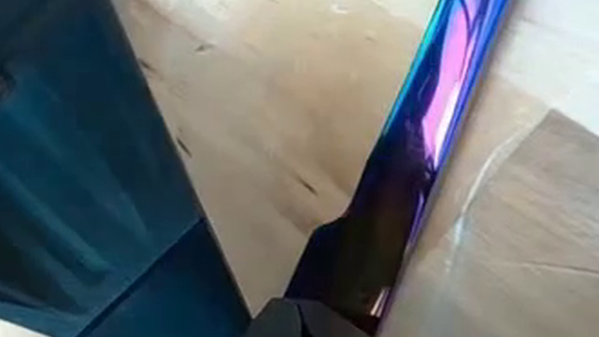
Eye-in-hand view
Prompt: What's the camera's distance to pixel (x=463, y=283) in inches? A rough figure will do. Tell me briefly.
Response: About 4 in.

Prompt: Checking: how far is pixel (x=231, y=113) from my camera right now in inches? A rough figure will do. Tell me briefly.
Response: Estimated at 5 in.

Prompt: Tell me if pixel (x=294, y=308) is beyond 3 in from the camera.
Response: Yes

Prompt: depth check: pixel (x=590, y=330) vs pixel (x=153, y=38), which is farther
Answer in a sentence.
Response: Pixel (x=153, y=38) is farther.

